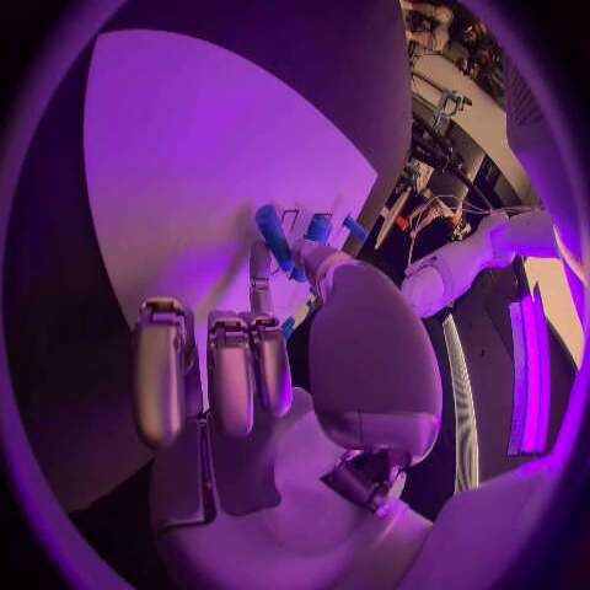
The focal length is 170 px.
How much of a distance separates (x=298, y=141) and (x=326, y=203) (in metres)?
0.094

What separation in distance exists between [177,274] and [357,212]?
324 millimetres

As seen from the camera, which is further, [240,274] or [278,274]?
[278,274]

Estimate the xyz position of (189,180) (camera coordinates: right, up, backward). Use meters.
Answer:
(-0.050, 0.046, -0.066)

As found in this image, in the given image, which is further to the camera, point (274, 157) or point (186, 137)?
point (274, 157)

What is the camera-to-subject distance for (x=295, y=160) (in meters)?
0.111

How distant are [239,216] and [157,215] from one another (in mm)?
54

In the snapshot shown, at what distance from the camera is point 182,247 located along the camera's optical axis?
84 millimetres

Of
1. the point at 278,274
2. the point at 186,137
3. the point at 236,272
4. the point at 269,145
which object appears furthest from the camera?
the point at 278,274

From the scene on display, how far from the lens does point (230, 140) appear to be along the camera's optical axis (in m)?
0.069

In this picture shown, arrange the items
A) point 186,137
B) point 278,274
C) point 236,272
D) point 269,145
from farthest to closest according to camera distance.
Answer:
point 278,274 > point 236,272 > point 269,145 > point 186,137

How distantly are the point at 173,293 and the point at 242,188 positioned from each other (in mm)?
72

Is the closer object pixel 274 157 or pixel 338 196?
pixel 274 157

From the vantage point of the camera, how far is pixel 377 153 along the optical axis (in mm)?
222

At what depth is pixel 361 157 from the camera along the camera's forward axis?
187 millimetres

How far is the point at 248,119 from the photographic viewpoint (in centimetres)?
6.8

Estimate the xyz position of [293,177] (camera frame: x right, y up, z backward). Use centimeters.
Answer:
(0.2, 7.5, -12.1)

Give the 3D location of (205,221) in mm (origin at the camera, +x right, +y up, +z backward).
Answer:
(-51, 35, -87)

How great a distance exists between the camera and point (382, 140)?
0.682 ft

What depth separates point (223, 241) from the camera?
10.7cm

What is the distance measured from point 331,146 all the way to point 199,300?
159 mm

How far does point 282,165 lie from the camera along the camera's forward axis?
4.11 inches

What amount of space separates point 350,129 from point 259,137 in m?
0.117
